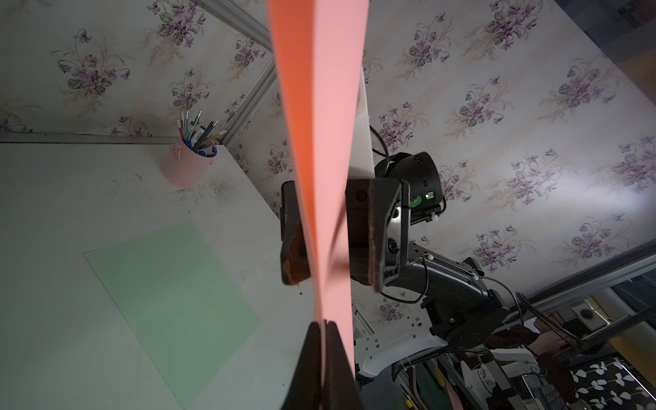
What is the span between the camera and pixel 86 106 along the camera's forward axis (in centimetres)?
49.7

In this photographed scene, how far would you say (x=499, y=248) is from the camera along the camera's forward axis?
0.677 m

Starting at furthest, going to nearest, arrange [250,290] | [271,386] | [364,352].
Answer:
[250,290] → [364,352] → [271,386]

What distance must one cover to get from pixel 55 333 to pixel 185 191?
14.20 inches

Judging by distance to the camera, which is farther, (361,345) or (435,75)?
(435,75)

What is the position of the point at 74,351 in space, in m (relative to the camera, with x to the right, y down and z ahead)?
(-0.351, 0.196, 0.322)

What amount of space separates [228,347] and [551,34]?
1.006m

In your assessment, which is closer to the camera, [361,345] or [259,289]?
[361,345]

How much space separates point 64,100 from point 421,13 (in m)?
0.870

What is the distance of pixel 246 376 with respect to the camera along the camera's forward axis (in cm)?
46.4

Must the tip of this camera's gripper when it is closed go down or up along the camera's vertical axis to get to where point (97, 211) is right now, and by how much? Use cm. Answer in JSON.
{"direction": "up", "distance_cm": 3.3}

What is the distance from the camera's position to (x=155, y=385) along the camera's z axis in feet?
1.185

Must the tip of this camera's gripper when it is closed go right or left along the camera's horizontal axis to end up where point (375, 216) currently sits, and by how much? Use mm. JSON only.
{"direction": "right", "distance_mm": 37}

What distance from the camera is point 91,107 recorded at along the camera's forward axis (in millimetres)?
505

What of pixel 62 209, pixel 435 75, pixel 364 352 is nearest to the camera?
pixel 62 209

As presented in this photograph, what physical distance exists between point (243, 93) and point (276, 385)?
2.689 ft

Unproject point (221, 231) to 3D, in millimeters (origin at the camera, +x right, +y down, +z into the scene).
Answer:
(-281, 75, 628)

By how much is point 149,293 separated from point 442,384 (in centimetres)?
115.5

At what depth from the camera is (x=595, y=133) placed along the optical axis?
56.0 centimetres

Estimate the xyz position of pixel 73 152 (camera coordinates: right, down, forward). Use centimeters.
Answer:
(-51.8, -9.5, 47.4)

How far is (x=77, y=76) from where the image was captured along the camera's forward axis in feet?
1.465

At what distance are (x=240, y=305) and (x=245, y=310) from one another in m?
0.016

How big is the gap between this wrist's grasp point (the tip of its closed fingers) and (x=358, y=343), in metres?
0.569

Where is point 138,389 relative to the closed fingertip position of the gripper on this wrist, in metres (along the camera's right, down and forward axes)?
(-0.280, 0.214, 0.250)

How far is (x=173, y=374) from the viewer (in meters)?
0.384

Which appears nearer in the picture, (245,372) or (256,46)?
(245,372)

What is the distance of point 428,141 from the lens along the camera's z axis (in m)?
0.697
